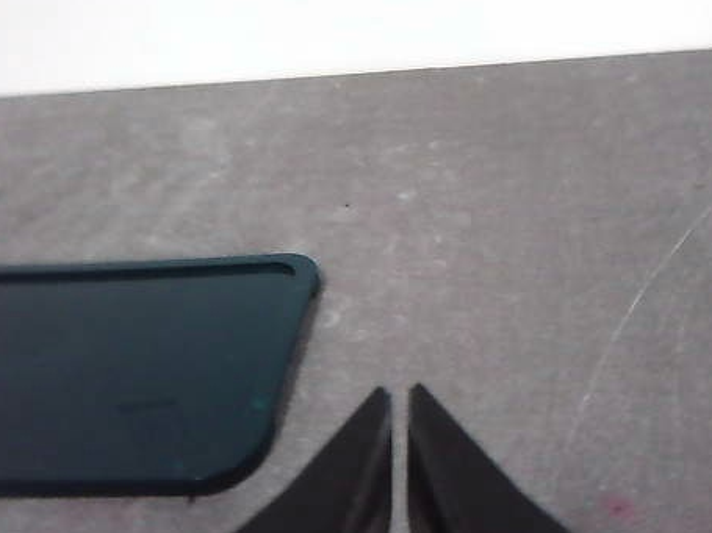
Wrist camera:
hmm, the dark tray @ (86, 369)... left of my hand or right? Left.
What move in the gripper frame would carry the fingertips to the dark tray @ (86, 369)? Left 149 millimeters / down 109 millimeters / forward 192 millimeters.
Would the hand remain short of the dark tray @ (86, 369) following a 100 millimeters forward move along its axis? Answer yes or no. Yes.
